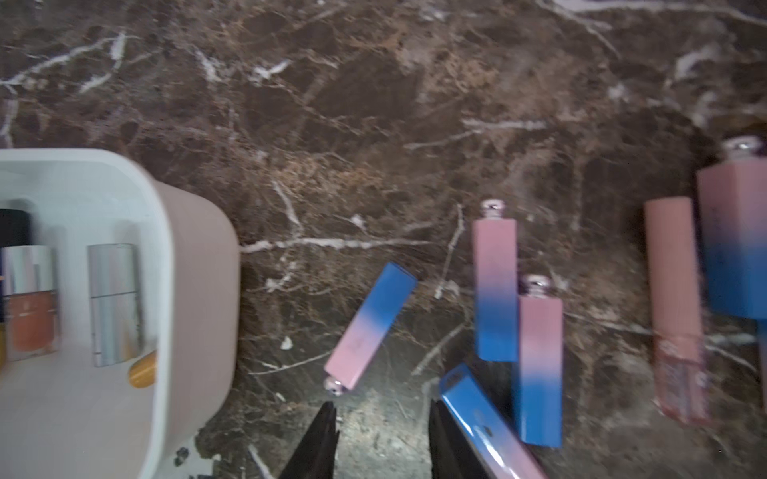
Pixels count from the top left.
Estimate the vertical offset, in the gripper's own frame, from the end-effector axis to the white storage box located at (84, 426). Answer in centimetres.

Down 11.9 centimeters

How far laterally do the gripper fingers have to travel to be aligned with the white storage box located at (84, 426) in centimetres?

Left 22.4 centimeters

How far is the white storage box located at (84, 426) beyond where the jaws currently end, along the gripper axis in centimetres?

5.8 centimeters

